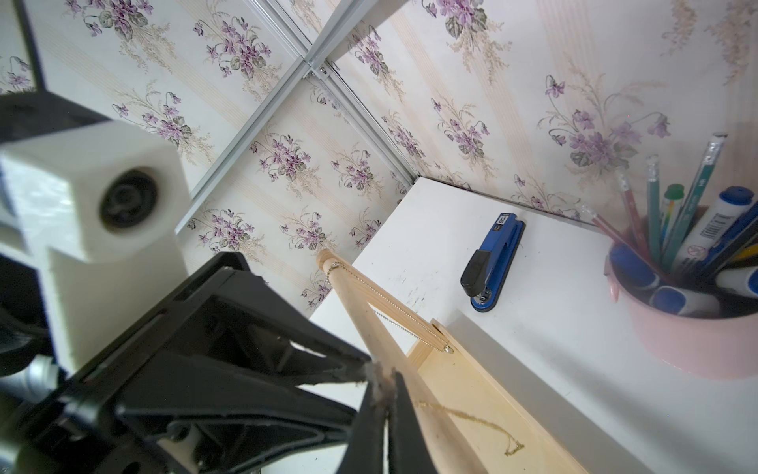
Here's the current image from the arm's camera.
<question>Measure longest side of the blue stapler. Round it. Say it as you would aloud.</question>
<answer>Six inches.</answer>
